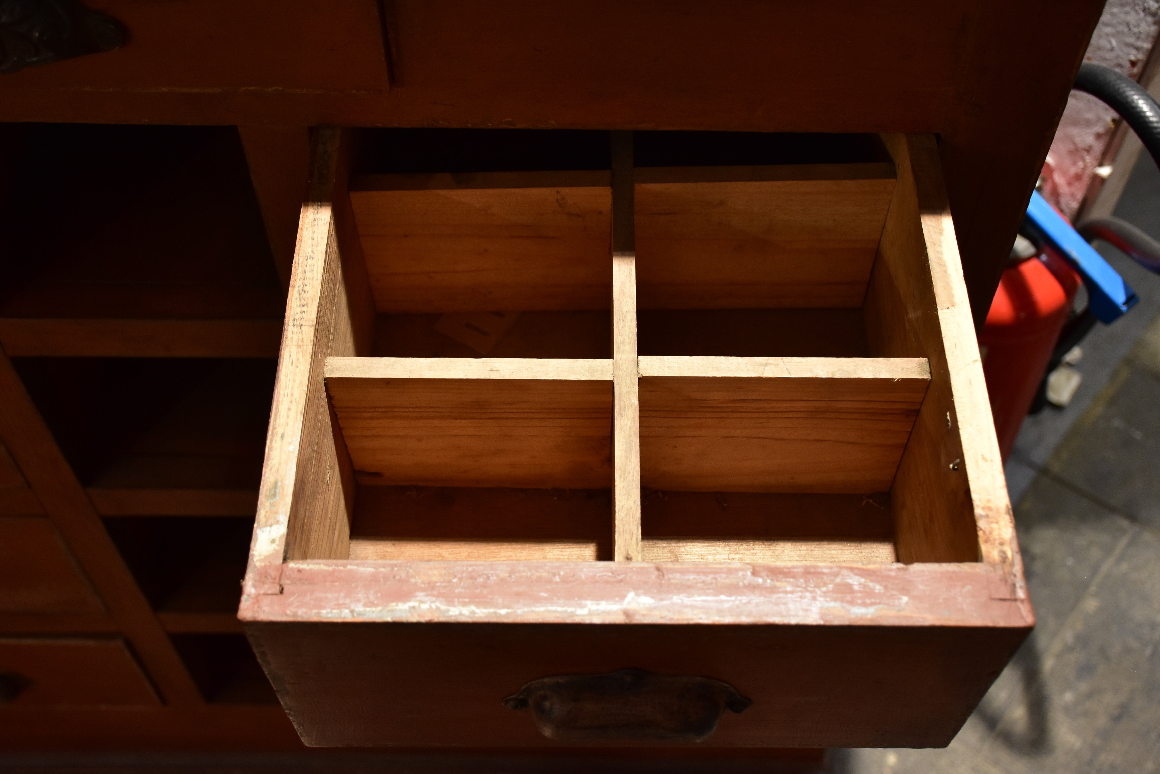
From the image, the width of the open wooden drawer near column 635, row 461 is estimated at 35.0 cm.
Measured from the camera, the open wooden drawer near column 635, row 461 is 59.9 cm away.
